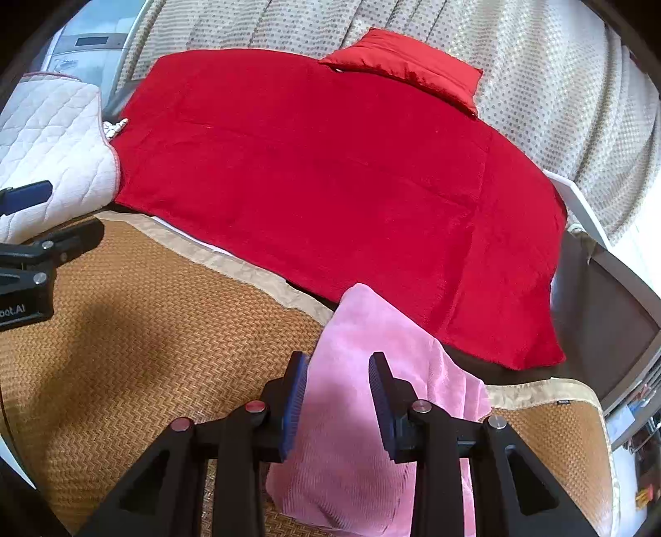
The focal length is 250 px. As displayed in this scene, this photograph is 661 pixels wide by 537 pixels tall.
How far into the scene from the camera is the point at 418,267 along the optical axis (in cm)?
42.0

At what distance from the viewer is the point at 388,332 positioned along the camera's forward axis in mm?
283

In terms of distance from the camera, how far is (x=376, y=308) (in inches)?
12.14

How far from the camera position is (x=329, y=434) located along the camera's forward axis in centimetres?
15.2

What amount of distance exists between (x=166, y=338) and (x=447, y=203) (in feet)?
1.646

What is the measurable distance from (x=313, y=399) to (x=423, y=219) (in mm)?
373

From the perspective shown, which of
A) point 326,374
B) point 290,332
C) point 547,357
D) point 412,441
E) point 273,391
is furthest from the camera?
point 547,357

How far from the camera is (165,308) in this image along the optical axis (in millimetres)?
266

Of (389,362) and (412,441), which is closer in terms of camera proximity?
(412,441)

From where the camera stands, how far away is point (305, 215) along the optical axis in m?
0.439

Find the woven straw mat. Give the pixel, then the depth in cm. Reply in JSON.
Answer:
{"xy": [145, 351], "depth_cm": 20.9}

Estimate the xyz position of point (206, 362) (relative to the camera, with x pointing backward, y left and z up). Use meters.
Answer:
(-0.233, 0.134, -0.076)

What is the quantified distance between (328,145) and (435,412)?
497 mm

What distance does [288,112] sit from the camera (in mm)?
444

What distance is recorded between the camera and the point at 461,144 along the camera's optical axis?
427mm

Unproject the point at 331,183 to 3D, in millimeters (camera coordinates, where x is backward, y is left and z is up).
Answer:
(-443, 7, 198)

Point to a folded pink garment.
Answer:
(372, 413)

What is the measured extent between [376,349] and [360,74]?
0.587 meters
